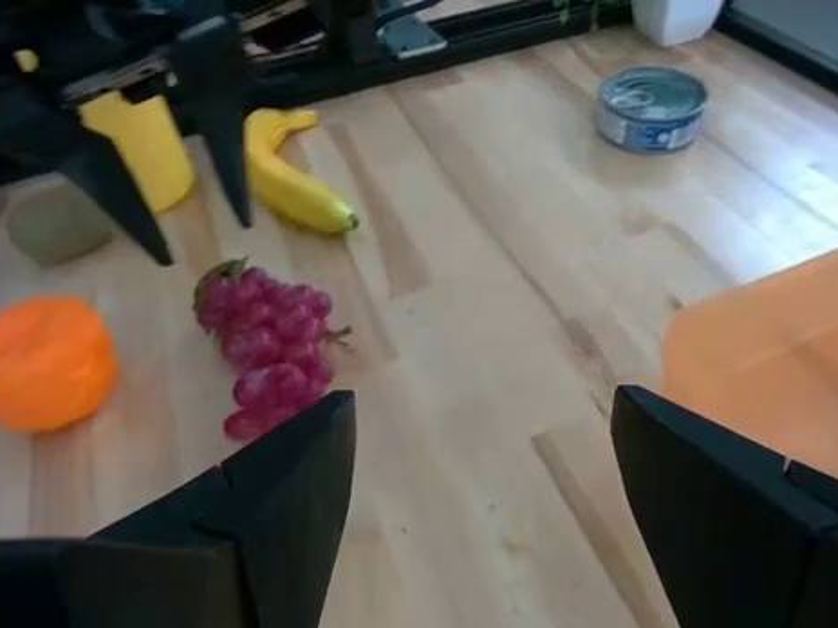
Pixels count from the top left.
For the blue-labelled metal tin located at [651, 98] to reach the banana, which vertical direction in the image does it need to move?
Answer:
down
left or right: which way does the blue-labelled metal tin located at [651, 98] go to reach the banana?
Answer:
left
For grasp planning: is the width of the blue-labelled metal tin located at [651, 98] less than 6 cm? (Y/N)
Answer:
N
